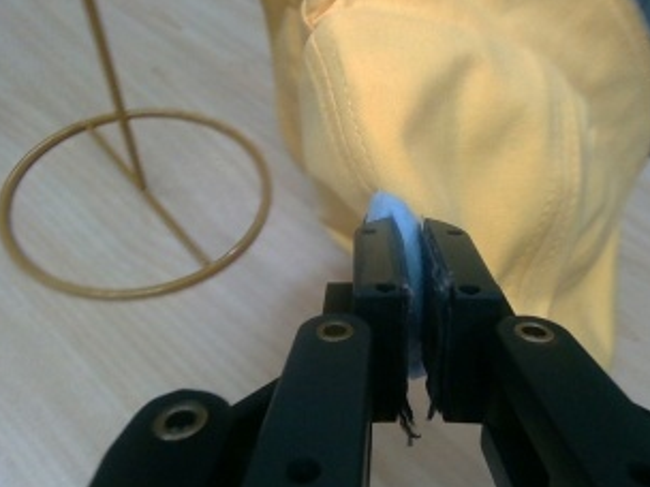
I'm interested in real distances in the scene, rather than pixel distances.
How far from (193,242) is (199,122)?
4.39 inches

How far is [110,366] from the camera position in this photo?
0.241 metres

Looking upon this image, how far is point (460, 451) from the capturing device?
9.01 inches

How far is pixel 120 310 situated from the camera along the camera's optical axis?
10.22 inches

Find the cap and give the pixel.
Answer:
(486,122)

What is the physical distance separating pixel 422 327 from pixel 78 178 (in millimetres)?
289

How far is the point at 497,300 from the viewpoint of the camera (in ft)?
0.247

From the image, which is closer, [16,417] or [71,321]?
[16,417]

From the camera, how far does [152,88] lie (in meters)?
0.372

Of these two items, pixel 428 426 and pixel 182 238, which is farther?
pixel 182 238

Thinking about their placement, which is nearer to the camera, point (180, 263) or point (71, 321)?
point (71, 321)

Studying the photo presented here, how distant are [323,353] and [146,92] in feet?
1.171

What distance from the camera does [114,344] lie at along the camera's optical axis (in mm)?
248

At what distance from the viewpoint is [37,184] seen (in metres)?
0.306

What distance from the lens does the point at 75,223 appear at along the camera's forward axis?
29.0 cm

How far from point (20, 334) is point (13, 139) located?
0.152m

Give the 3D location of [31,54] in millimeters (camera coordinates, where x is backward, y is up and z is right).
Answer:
(-386, 151, -233)

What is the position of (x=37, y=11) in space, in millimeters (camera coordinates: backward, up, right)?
(-422, 203, -250)
